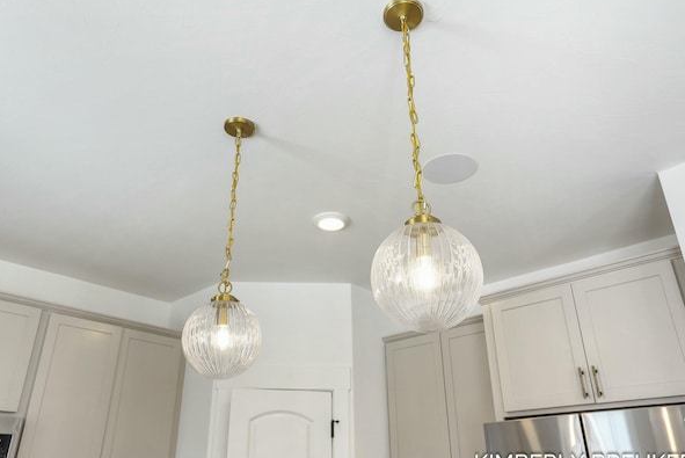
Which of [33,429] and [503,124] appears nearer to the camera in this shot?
[503,124]

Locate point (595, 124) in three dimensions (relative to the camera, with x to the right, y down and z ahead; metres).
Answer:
(0.93, -0.38, 1.89)

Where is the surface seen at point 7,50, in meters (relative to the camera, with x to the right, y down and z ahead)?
(-1.02, -0.54, 1.53)

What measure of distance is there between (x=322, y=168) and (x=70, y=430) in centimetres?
204

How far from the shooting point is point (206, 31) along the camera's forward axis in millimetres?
1469

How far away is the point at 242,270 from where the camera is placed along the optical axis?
125 inches

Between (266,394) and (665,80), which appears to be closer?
(665,80)

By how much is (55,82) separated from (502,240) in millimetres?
2209

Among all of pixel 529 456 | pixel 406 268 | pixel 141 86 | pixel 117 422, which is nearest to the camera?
pixel 406 268

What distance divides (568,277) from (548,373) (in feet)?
1.61

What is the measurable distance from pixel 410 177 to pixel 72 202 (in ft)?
5.22

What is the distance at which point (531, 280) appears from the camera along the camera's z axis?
3.19 m

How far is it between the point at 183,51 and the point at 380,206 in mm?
1215

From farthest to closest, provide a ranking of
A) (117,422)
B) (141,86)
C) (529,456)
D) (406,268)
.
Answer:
1. (117,422)
2. (529,456)
3. (141,86)
4. (406,268)

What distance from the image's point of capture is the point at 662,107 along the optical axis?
1.80 metres

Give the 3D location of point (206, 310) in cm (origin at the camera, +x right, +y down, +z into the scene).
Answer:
(-44, 26, 163)

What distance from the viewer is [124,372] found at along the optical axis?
306 cm

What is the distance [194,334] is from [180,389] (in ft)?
6.50

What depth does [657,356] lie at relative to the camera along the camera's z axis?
2232 mm

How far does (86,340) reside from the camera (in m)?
2.95

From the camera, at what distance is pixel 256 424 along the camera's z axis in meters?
2.96

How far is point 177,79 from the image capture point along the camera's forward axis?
165 centimetres

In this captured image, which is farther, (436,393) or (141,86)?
(436,393)
